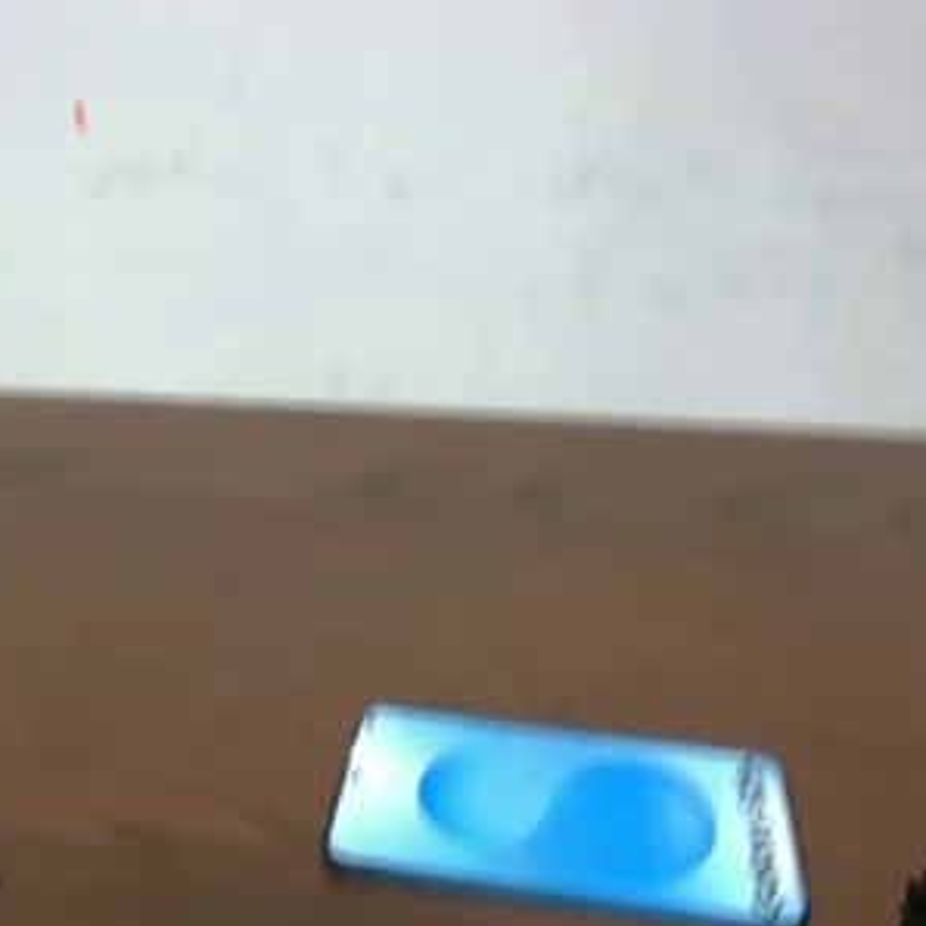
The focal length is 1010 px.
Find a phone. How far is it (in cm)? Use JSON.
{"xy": [616, 821], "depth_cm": 34.9}
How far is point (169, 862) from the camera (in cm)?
33.4
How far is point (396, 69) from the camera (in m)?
0.538
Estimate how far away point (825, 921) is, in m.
0.324
